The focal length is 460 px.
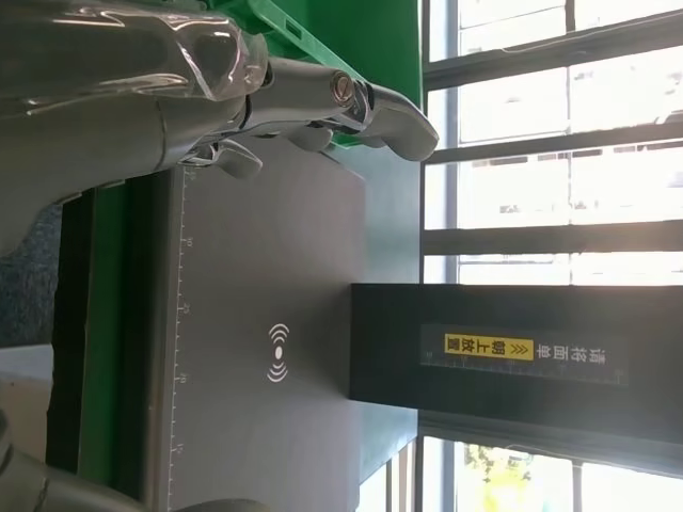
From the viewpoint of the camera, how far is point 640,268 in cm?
271.9

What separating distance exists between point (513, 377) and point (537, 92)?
3080mm

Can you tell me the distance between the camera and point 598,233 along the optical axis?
109.58 inches

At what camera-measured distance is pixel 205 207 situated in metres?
0.310

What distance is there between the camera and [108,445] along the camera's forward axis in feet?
0.864

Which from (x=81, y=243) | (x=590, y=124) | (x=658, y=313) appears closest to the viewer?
(x=81, y=243)

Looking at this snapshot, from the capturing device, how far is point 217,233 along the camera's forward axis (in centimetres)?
32.1

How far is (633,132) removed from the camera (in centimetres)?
278.8

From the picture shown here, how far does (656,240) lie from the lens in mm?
2629

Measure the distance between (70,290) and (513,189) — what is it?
10.452 ft

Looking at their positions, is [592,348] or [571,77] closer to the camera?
[592,348]

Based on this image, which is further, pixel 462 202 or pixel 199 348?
pixel 462 202

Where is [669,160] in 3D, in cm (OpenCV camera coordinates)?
(188.2, -54.9, 273.9)

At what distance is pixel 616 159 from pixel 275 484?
10.238ft

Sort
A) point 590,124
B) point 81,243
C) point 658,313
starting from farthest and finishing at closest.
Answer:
point 590,124 > point 658,313 > point 81,243

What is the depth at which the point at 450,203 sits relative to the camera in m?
3.313

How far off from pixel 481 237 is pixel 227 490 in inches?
117.43

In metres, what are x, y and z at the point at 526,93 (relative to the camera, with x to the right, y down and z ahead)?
(1.208, -1.068, 3.085)

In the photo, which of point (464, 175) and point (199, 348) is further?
point (464, 175)

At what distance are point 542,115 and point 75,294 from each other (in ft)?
10.721

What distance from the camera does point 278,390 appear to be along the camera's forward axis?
38.8cm

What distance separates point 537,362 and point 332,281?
0.209 m

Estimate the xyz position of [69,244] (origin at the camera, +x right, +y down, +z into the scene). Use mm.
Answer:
(-165, -7, 268)
